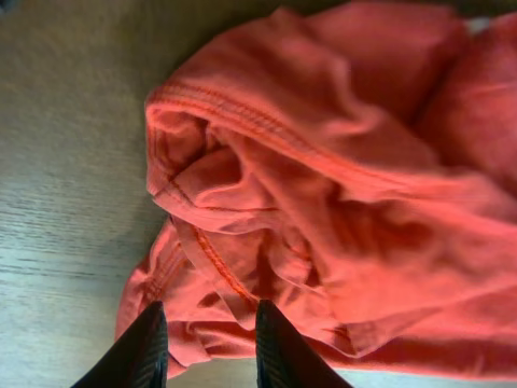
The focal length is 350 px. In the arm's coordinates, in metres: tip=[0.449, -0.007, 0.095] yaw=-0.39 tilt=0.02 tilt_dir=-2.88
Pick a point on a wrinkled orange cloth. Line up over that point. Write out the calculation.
Wrinkled orange cloth: pixel (353, 123)
Spot straight below the gripper: (214, 203)
Error right in the picture ≈ 0.048 m
Error up in the picture ≈ 0.040 m
Picture right, in the arm's axes = (cos(yaw), sin(yaw)) = (cos(-0.39), sin(-0.39)) = (0.925, -0.380)
Picture up, in the arm's axes = (-sin(yaw), cos(yaw)) = (0.380, 0.925)
Move = error right * picture right + error up * picture up = 0.048 * (0.925, -0.380) + 0.040 * (0.380, 0.925) = (0.060, 0.019) m
Goal = tip + move = (0.449, -0.007) + (0.060, 0.019) = (0.509, 0.012) m
Distance to move = sqrt(0.060^2 + 0.019^2) = 0.063 m
Already lined up (within 0.02 m)? 0.063 >= 0.02, so no
